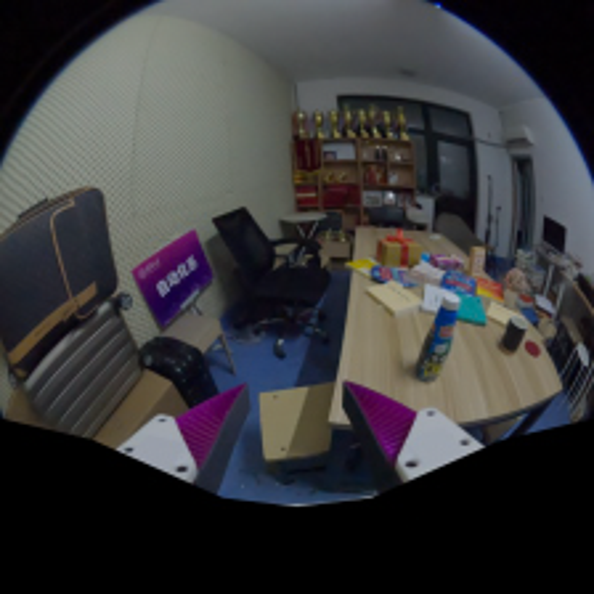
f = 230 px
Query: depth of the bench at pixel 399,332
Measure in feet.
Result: It's about 2.1 ft away.
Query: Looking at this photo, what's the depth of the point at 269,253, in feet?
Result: Around 6.1 ft.
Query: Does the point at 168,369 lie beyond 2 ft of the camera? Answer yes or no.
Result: yes
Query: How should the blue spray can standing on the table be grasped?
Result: It should be gripped gently around the middle of its body and kept upright, without squeezing hard enough to dent it.
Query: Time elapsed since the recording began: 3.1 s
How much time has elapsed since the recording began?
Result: The elapsed time since the recording began is 3.1 s.
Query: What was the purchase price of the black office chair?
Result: The price of the chair cannot be determined from the photo.
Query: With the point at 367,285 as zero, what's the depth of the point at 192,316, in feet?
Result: About 1.3 ft further away.
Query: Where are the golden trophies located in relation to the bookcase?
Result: On top of the bookcase.
